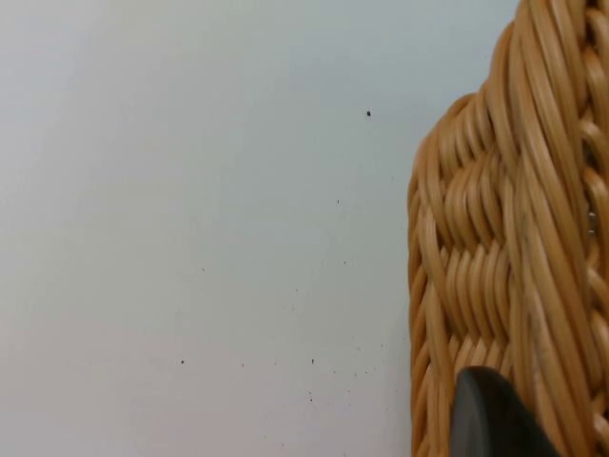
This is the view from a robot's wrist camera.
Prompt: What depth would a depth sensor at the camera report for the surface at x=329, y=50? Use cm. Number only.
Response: 28

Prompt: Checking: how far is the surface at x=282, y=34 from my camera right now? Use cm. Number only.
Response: 27

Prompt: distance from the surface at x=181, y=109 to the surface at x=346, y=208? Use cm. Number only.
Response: 8

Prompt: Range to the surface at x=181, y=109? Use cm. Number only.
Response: 23

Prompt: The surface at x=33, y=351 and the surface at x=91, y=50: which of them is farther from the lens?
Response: surface at x=91, y=50

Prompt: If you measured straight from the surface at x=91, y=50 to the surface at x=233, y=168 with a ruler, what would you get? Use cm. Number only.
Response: 7

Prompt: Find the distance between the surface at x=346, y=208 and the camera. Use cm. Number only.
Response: 26

